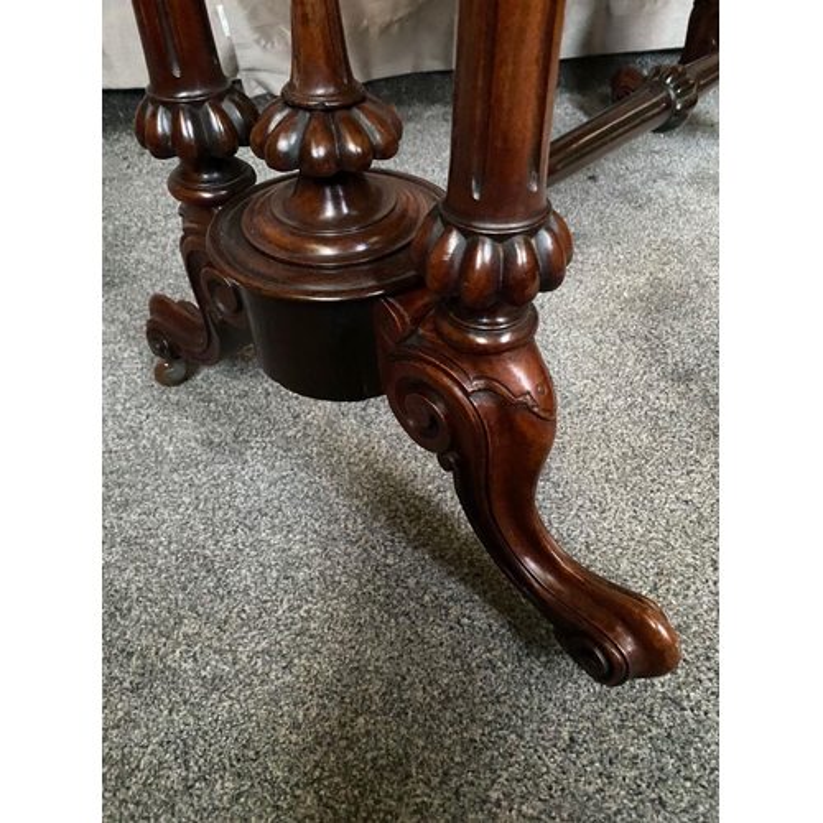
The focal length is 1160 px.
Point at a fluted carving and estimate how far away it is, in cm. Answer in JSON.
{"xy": [326, 137], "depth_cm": 87.3}
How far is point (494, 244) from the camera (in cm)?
76.0
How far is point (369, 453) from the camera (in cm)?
115.5
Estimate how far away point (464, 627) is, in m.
0.978
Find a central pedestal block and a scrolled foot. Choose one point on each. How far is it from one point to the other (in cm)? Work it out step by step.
Central pedestal block: pixel (321, 272), depth ≈ 88.3 cm
Scrolled foot: pixel (504, 479), depth ≈ 86.4 cm
Offset in the image plane ≈ 20.8 cm
Depth offset = 88.3 − 86.4 = 1.9 cm
Distance = √(offset in the image plane² + depth offset²) = √(20.8² + 1.9²) = 20.9 cm
